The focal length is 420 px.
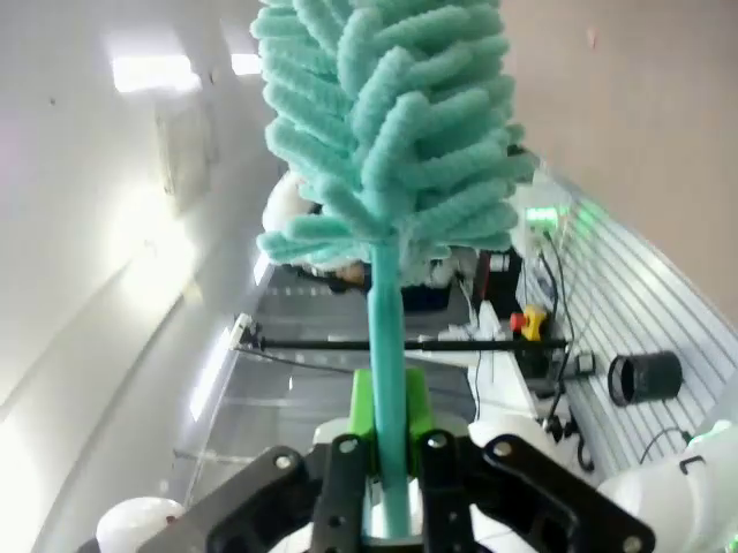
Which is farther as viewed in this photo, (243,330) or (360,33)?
(243,330)

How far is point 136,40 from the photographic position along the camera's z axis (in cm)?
193.9

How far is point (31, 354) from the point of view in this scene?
133.8cm

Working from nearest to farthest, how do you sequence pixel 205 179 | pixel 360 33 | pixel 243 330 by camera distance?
pixel 360 33 → pixel 243 330 → pixel 205 179

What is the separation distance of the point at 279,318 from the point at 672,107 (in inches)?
160.02

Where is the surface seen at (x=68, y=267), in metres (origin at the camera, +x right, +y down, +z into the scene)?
(-1.458, -0.074, 1.617)

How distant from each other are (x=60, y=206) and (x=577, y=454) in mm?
2161

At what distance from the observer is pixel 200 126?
2.997 m

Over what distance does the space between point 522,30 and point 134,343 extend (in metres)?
2.427

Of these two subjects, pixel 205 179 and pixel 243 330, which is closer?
pixel 243 330

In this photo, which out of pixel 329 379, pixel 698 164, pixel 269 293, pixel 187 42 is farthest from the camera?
pixel 269 293

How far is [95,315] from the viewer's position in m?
1.817

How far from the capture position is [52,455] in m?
1.373

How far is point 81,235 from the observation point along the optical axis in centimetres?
170.2

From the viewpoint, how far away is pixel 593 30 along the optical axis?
468 mm

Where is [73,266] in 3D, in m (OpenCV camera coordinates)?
(-1.451, -0.080, 1.647)

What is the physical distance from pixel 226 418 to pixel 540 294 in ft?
8.763

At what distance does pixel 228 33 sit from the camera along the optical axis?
3.301 m

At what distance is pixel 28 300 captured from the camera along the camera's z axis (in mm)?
1340

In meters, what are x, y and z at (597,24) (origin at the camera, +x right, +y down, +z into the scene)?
(0.318, -0.368, 0.452)

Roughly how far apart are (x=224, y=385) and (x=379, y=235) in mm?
3519

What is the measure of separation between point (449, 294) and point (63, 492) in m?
2.682

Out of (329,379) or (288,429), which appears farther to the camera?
(329,379)
